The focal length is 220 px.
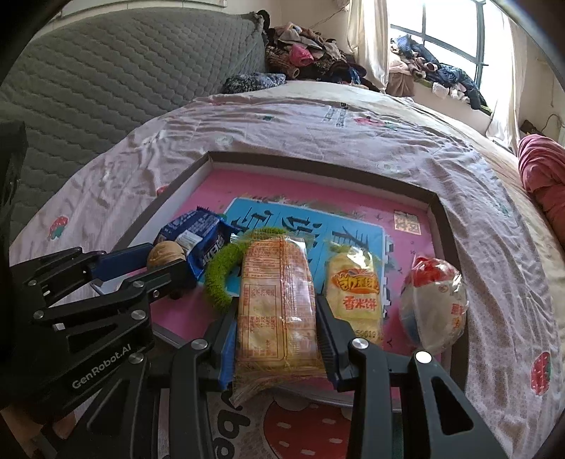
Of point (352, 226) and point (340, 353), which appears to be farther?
point (352, 226)

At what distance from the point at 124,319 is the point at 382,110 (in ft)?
2.868

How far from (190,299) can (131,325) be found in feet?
0.304

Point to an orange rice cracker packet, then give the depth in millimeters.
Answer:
[277, 311], 98 millimeters

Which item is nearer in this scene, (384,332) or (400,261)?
(384,332)

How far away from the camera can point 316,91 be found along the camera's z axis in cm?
78.6

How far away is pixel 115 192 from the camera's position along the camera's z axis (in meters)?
0.269

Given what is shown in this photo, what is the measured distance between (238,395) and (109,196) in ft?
1.152

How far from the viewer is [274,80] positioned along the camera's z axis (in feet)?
2.986

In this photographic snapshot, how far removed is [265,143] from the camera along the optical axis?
0.322m

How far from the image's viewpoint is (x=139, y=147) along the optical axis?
0.374m

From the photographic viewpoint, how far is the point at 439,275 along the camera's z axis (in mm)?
111

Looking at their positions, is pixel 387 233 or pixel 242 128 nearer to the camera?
pixel 387 233

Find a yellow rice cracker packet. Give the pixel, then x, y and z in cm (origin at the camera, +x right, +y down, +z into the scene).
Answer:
[353,286], at (4.8, 2.6, 13.6)

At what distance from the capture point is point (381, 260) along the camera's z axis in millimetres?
180

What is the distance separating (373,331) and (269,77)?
128.3cm

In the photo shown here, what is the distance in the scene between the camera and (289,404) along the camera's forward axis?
113 millimetres

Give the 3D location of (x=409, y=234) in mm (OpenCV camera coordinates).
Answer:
(134, -13, 197)

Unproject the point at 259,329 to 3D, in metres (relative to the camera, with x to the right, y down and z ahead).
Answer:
(-0.009, 0.037, 0.092)
